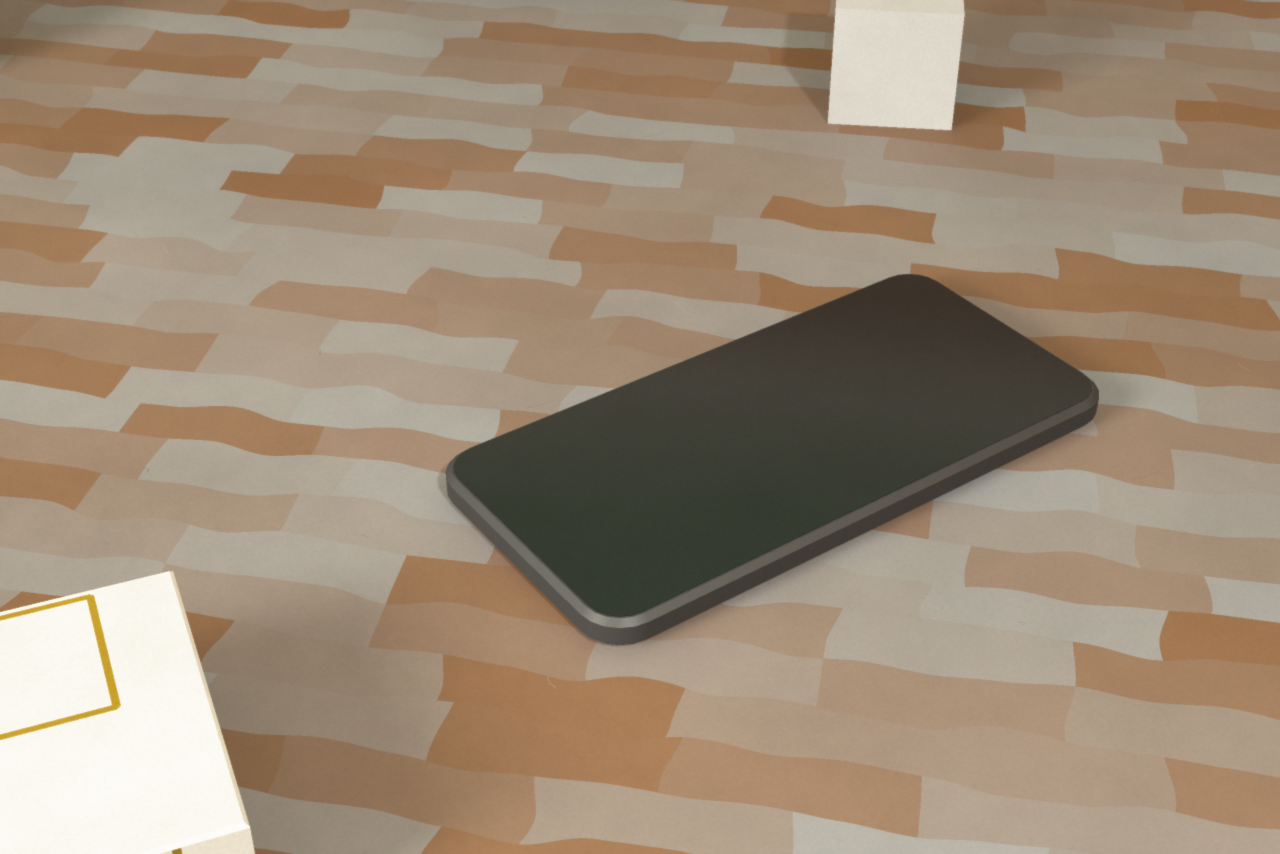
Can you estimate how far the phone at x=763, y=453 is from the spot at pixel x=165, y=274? approx. 193 mm
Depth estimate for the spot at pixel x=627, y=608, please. approx. 404 mm
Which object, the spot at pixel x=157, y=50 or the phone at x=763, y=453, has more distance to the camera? the spot at pixel x=157, y=50
